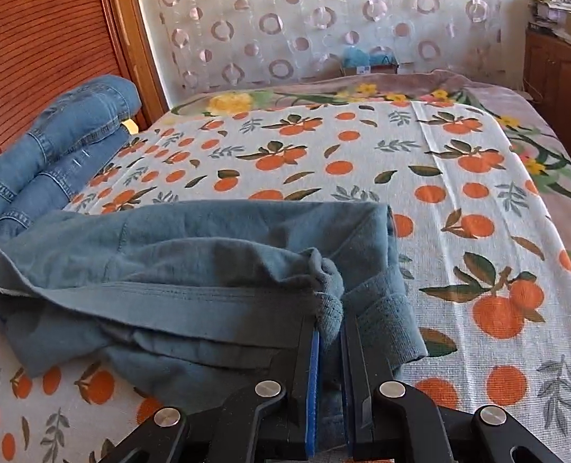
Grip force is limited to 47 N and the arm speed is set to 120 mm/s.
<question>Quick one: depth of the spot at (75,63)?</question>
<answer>The spot at (75,63) sits 87.8 cm from the camera.</answer>
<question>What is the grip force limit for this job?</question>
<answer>47 N</answer>
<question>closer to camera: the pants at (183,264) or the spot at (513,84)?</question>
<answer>Measured from the camera, the closer of the pants at (183,264) and the spot at (513,84) is the pants at (183,264).</answer>
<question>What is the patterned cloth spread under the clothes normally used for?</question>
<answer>It is normally used to cover and protect a surface such as a table.</answer>
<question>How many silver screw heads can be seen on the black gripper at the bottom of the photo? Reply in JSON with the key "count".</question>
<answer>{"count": 4}</answer>
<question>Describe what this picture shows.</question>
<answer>A black gripper is at a bunched-up grey-blue garment lying on a white cloth printed with oranges and leaves, with folded blue denim off to the left.</answer>
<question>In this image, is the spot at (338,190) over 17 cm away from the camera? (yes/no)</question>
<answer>Yes.</answer>
